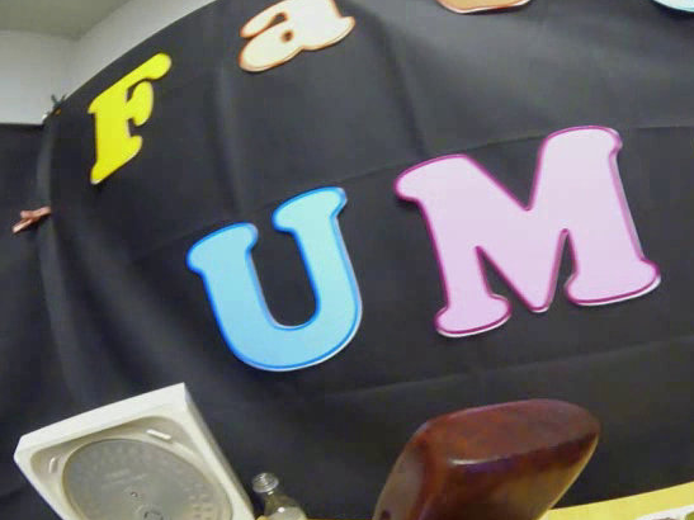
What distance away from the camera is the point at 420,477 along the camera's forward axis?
0.057 meters

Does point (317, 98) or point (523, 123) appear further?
point (317, 98)

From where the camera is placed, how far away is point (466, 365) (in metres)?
0.568

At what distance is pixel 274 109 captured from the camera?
670mm

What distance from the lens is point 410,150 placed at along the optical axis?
61.2cm

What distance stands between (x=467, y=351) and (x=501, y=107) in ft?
1.443

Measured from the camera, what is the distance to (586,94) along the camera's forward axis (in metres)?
0.526

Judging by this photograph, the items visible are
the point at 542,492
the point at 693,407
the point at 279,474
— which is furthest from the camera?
the point at 279,474

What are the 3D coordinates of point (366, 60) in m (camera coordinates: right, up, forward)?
(0.017, 0.404, 0.638)

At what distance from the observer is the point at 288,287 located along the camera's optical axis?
0.660 m

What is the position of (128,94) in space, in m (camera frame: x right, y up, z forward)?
(-0.510, 0.461, 0.769)

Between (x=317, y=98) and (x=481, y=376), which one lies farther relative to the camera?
(x=317, y=98)

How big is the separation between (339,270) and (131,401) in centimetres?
38.5

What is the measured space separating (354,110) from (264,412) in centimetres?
60.8

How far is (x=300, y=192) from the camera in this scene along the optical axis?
0.661 m

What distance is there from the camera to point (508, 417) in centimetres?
6.4

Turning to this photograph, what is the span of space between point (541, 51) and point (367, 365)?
2.202 feet

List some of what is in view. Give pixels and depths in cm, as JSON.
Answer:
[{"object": "lid", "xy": [140, 495], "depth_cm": 32.8}, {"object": "wooden spoon", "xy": [471, 495], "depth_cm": 5.1}]
